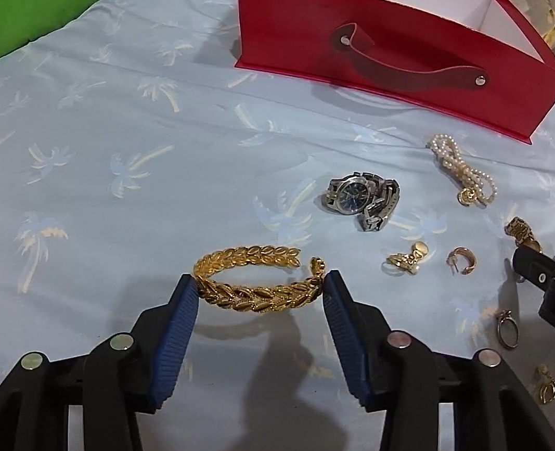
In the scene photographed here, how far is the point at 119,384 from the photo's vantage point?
60 millimetres

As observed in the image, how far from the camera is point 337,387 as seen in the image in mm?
130

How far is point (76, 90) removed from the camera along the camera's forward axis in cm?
24.2

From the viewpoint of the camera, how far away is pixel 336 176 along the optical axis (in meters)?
0.201

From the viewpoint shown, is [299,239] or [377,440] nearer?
[377,440]

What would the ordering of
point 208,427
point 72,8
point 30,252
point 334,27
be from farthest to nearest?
1. point 72,8
2. point 334,27
3. point 30,252
4. point 208,427

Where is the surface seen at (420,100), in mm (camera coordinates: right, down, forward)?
(135, -113, 260)

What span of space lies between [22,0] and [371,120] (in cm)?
52.5

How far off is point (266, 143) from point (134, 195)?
94 mm

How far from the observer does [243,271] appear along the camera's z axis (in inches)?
6.28

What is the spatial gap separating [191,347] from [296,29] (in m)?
0.246

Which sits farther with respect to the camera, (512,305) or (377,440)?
(512,305)

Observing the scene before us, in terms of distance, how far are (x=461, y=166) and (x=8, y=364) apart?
1.022 ft

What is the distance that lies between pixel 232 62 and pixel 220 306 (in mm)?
245

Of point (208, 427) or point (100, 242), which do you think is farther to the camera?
point (100, 242)

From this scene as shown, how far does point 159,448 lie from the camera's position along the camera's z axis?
10.7 centimetres

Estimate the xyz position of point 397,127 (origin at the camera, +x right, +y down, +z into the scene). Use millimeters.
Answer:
(98, -77, 239)

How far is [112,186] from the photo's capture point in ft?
0.601

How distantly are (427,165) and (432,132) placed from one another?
0.150 ft

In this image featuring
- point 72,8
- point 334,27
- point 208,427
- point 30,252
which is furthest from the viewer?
point 72,8

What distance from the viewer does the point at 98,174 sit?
0.188 meters

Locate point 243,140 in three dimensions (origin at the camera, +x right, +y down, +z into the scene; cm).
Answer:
(-2.3, -5.8, 21.3)

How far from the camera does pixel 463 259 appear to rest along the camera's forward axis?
0.564ft
